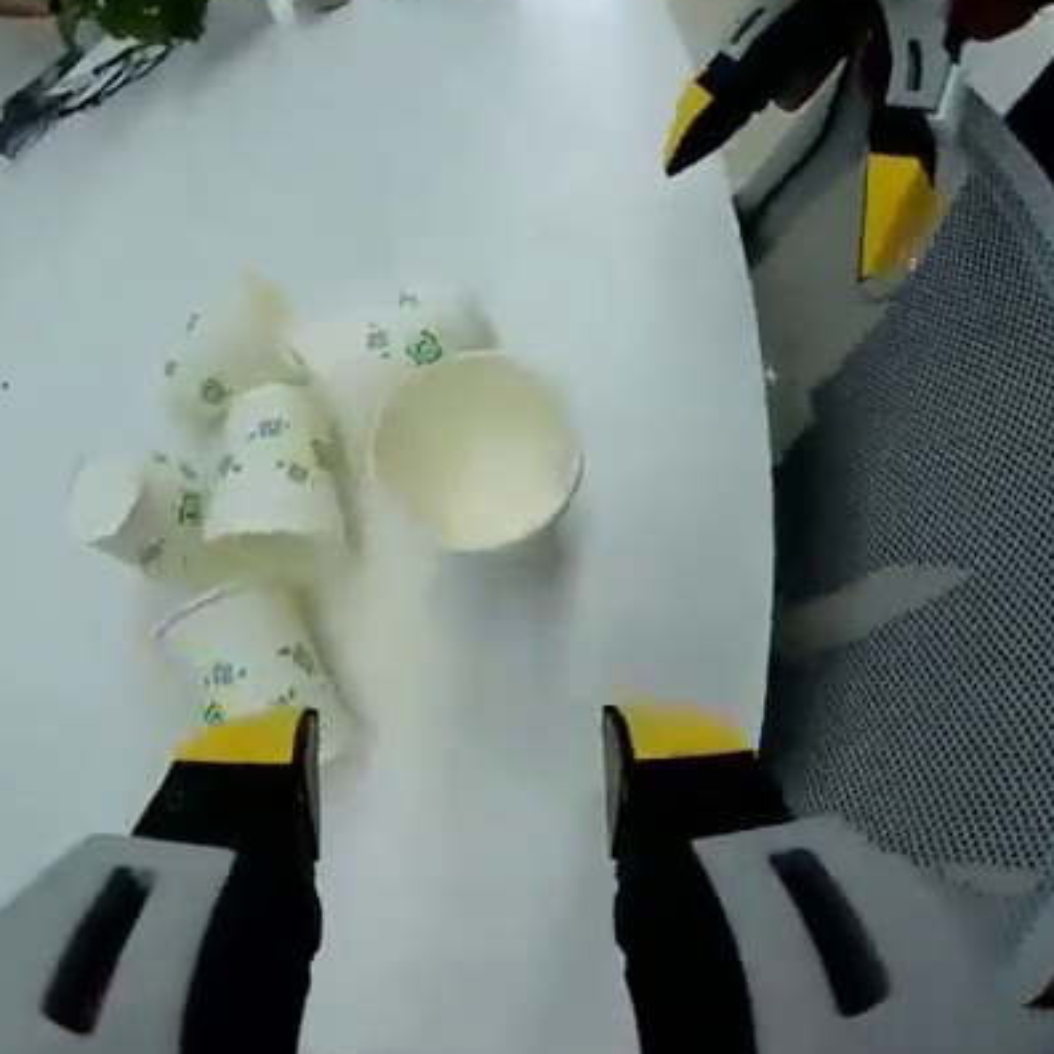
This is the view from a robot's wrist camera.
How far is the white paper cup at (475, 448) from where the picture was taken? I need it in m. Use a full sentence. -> From where the picture was taken, the white paper cup at (475, 448) is about 0.204 metres away.
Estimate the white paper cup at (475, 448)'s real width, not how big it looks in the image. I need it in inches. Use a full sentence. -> The real-world width of the white paper cup at (475, 448) is close to 2.8 inches.
